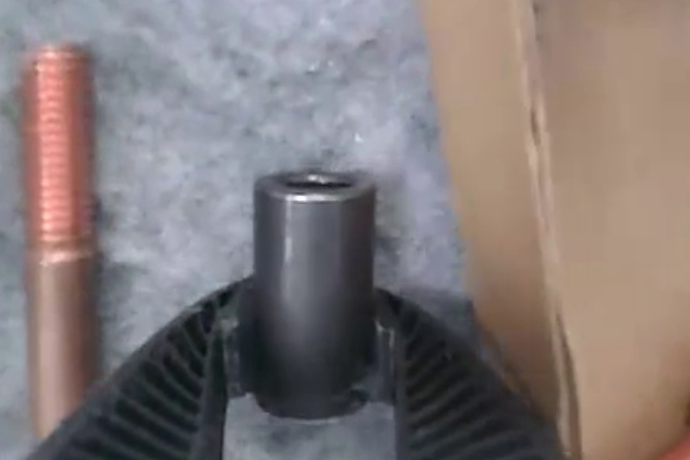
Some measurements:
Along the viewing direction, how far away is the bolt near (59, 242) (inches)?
~5.1 inches
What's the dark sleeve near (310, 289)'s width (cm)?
~2.2 centimetres
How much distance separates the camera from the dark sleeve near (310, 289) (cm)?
~11.5 centimetres
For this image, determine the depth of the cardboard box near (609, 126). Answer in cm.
~15.0 centimetres
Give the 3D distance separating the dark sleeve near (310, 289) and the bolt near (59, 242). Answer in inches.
~1.9 inches
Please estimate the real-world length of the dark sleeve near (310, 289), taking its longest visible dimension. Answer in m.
~0.040 metres
